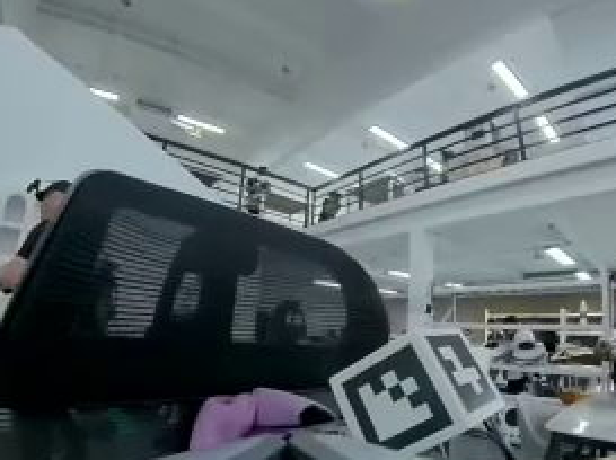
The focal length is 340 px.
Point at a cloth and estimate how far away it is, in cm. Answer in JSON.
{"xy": [231, 416], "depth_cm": 25.3}
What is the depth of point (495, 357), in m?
3.17
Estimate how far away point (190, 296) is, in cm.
24.8
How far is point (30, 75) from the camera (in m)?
2.43
